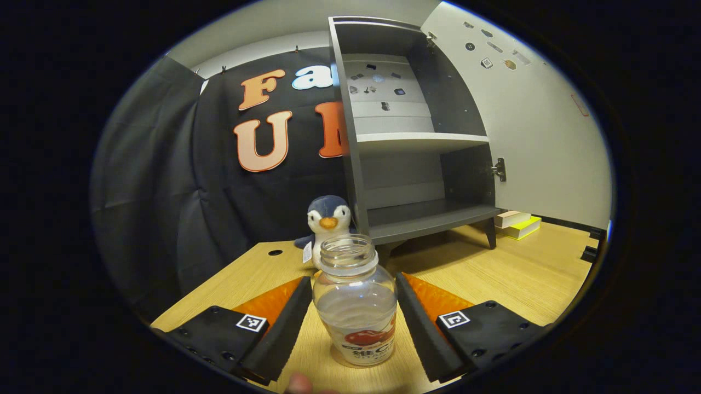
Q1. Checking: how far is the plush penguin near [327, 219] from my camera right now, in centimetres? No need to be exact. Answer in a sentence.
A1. The estimated depth of the plush penguin near [327, 219] from the camera is 36 centimetres.

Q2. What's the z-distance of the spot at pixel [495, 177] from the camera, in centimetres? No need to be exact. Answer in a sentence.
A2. Measured from the camera, the spot at pixel [495, 177] is 30 centimetres away.

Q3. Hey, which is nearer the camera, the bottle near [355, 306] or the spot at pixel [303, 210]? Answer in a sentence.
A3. Between the bottle near [355, 306] and the spot at pixel [303, 210], the one that comes first in depth is the bottle near [355, 306].

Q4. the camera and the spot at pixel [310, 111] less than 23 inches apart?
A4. no

